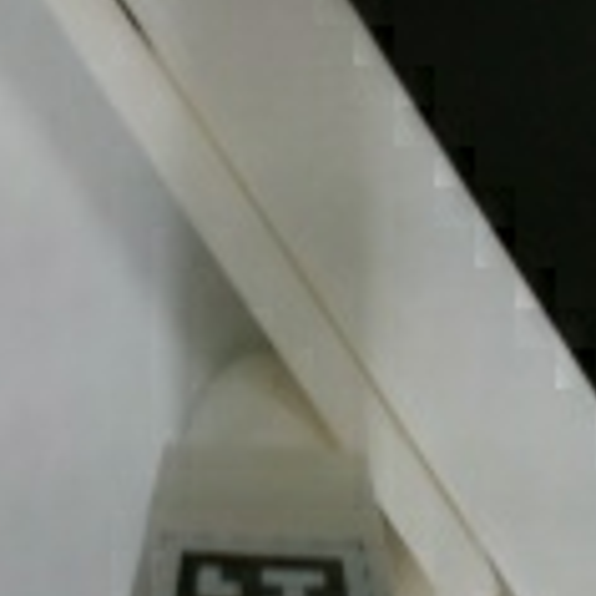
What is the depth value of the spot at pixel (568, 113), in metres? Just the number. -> 0.146
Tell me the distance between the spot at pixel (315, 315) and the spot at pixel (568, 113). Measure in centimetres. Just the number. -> 5.5
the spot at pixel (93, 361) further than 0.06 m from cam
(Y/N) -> Y
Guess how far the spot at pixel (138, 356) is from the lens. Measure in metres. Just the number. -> 0.147
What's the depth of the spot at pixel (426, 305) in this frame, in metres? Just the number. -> 0.121
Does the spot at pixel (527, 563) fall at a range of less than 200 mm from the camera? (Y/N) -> Y
